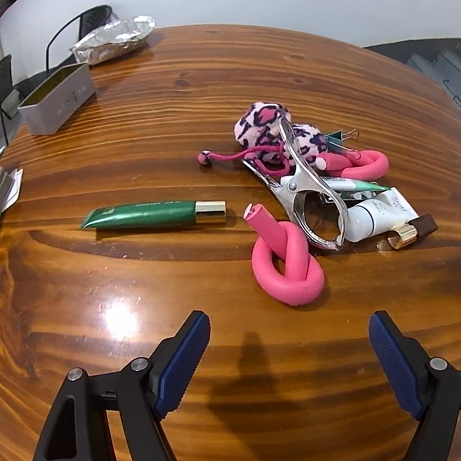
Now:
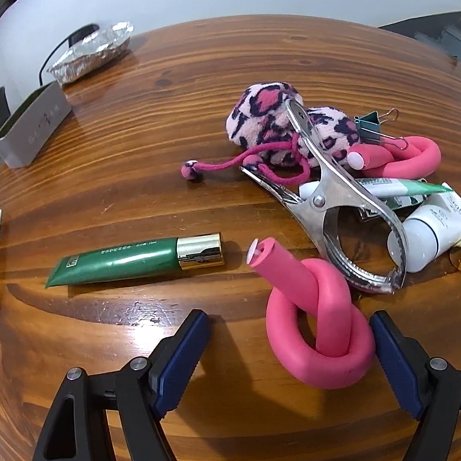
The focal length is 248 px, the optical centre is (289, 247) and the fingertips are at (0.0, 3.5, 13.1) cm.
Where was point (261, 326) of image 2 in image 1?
[247, 265]
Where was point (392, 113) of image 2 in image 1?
[353, 133]
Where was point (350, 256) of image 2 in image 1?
[311, 227]
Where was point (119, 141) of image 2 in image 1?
[144, 127]
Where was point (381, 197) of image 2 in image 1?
[336, 190]
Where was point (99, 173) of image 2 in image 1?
[126, 149]
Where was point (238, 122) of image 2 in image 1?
[244, 128]
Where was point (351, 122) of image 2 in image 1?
[322, 137]
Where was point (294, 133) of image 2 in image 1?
[282, 141]
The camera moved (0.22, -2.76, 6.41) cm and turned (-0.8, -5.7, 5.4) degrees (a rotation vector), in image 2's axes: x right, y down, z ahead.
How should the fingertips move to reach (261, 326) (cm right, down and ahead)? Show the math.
Same point in image 1: (247, 265)
Lens distortion: small
With the camera's turn undone = (247, 265) rotated by (0.8, 5.7, -5.4) degrees = (274, 264)
Parallax in y = 264 - 326 = -62 px
Pixels from centre = 264 - 247 = 17 px
Depth = (focal length × move down - pixels from centre × move ahead) / parallax = (248 × (-2.76) - 17 × 6.41) / (-62) = (-684.48 - 108.97) / (-62) = -793.45 / (-62) = 12.8 cm
Right of the camera = (x - centre x) × depth / focal length = (261 - 289) × 12.8 / 248 = -1.4 cm
Down from the camera = (y - centre y) × depth / focal length = (326 - 247) × 12.8 / 248 = 4.1 cm
From the fingertips = (right, down, depth) - fingertips = (-1.4, 4.1, 12.8) - (0.0, 3.5, 13.1) = (-1.4, 0.6, -0.3) cm
Between the fingers? yes
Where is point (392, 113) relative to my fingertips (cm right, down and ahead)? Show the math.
Same point in image 1: (353, 133)
Lens distortion: too large to triangulate
Depth by eye ≈ 21.3 cm
Right of the camera ≈ 10.7 cm
Down from the camera ≈ -13.9 cm
From the fingertips = (right, down, depth) - fingertips = (10.7, -13.9, 21.3) - (0.0, 3.5, 13.1) = (10.7, -17.4, 8.2) cm
Between the fingers? no
